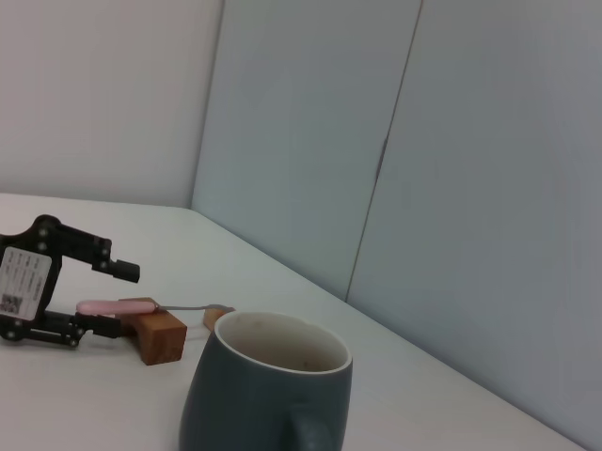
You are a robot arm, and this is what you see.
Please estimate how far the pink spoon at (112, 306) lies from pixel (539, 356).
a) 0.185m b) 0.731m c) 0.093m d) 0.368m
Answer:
d) 0.368m
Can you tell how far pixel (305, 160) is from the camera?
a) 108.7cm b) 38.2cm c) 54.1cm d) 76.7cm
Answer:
d) 76.7cm
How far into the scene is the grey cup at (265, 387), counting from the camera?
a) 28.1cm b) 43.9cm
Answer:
a) 28.1cm
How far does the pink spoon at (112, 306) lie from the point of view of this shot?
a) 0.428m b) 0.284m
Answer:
a) 0.428m
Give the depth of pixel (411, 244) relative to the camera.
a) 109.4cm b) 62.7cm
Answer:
b) 62.7cm
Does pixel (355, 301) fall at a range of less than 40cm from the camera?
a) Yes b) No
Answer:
b) No
